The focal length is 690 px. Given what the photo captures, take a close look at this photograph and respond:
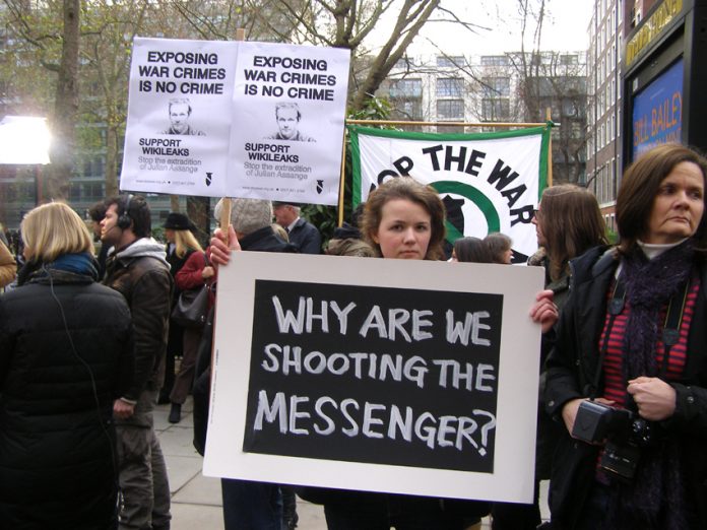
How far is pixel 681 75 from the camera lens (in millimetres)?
2785

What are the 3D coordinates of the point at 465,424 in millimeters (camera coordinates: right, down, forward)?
(343, 489, 2123)

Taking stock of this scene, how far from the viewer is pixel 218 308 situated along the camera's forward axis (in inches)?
89.1

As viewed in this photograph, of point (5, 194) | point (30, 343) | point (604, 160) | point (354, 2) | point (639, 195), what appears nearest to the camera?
point (639, 195)

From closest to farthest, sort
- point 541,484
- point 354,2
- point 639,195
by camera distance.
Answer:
1. point 639,195
2. point 541,484
3. point 354,2

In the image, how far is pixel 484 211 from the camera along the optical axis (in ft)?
17.9

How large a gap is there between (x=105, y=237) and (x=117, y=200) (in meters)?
0.33

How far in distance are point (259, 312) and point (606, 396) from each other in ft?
3.59

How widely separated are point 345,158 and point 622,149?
3.29 metres

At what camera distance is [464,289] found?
7.09 ft

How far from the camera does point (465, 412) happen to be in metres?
2.13

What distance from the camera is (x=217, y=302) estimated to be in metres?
2.26

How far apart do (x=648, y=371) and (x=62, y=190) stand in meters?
9.21

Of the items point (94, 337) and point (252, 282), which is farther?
point (94, 337)

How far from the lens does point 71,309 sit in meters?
2.97

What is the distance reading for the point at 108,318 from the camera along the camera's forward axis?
3062 mm

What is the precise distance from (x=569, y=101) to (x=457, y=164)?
32.6 metres

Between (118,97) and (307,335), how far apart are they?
87.0ft

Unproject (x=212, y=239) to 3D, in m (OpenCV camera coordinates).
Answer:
(-0.49, -0.09, 2.44)

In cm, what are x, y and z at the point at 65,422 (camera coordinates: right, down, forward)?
(-121, 67, 292)

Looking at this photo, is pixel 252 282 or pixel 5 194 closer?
pixel 252 282

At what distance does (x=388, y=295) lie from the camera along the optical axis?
2.20m

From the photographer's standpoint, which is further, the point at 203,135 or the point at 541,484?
the point at 541,484
